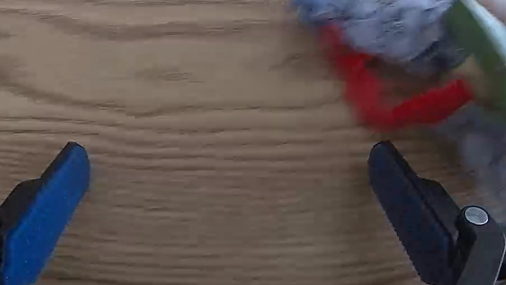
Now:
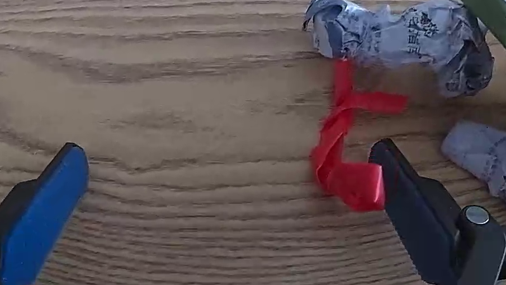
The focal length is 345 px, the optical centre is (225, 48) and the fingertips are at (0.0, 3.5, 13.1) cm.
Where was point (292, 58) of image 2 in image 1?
[285, 27]
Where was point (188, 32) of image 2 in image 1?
[191, 1]
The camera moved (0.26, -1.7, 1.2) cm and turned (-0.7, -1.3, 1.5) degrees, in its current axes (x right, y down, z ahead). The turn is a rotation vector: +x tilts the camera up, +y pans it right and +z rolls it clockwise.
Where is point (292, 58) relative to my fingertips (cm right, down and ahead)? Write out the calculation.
Match in image 1: (285, 27)
Lens distortion: small
Corrected for the turn = (285, 27) rotated by (0.7, 1.3, -1.5) degrees = (293, 21)
Parallax in y = 21 − 58 = -37 px
Pixels from centre = 21 − 48 = -27 px
Depth = (focal length × move down − pixels from centre × move ahead) ÷ parallax = (345 × (-1.7) − (-27) × 1.2) ÷ (-37) = (-586.5 − (-32.4)) ÷ (-37) = -554.1 ÷ (-37) = 15.0 cm
Right of the camera = (x − centre x) × depth ÷ focal length = (292 − 225) × 15.0 ÷ 345 = 2.9 cm
Down from the camera = (y − centre y) × depth ÷ focal length = (58 − 48) × 15.0 ÷ 345 = 0.4 cm
From the fingertips = (right, down, depth) − fingertips = (2.9, 0.4, 15.0) − (0.0, 3.5, 13.1) = (2.9, -3.1, 1.9) cm
Is that point where the fingertips would close? no
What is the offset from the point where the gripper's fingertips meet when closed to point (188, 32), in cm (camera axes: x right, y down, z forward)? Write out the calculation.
Match in image 1: (191, 1)
Lens distortion: small
Corrected for the turn = (191, 1) rotated by (0.7, 1.3, -1.5) degrees = (198, -2)
Parallax in y = -2 − 32 = -34 px
Pixels from centre = -2 − 48 = -50 px
Depth = (focal length × move down − pixels from centre × move ahead) ÷ parallax = (345 × (-1.7) − (-50) × 1.2) ÷ (-34) = (-586.5 − (-60)) ÷ (-34) = -526.5 ÷ (-34) = 15.5 cm
Right of the camera = (x − centre x) × depth ÷ focal length = (188 − 225) × 15.5 ÷ 345 = -1.7 cm
Down from the camera = (y − centre y) × depth ÷ focal length = (32 − 48) × 15.5 ÷ 345 = -0.7 cm
From the fingertips = (right, down, depth) − fingertips = (-1.7, -0.7, 15.5) − (0.0, 3.5, 13.1) = (-1.7, -4.2, 2.4) cm
Is that point where the fingertips would close? no
